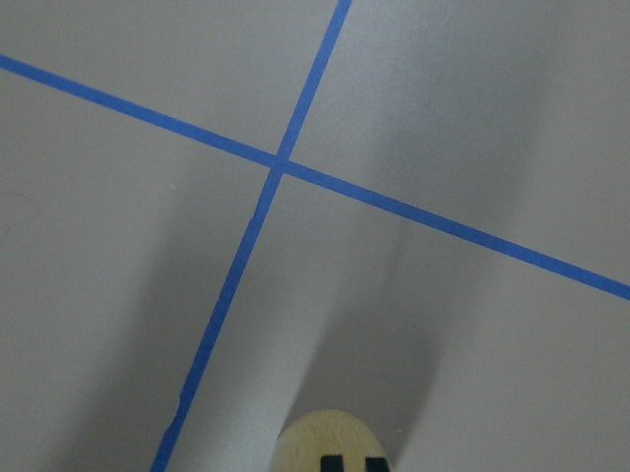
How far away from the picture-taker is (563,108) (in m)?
0.347

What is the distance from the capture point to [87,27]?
0.351 m

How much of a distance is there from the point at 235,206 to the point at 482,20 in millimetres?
240

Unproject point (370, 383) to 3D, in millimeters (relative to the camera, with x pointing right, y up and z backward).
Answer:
(39, -107, -325)

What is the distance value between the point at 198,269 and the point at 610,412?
31.4 centimetres

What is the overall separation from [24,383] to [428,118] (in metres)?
0.353

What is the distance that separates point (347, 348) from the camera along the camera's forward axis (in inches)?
12.90

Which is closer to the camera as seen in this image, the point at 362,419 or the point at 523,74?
the point at 362,419

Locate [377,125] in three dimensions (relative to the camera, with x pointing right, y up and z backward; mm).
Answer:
(46, 83, -344)

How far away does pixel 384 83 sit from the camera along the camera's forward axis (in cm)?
34.8

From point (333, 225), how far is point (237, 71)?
0.457 feet

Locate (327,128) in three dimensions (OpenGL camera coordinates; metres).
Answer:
(0.008, 0.080, -0.344)

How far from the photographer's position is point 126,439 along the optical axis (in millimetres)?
320

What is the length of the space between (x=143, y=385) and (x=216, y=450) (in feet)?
0.226

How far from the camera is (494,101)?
34.7 centimetres

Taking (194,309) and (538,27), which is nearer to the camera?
(194,309)

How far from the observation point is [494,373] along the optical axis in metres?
0.327

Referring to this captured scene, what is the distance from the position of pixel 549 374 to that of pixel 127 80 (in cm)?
38.1

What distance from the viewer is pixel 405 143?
13.51 inches

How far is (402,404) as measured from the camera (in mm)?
324
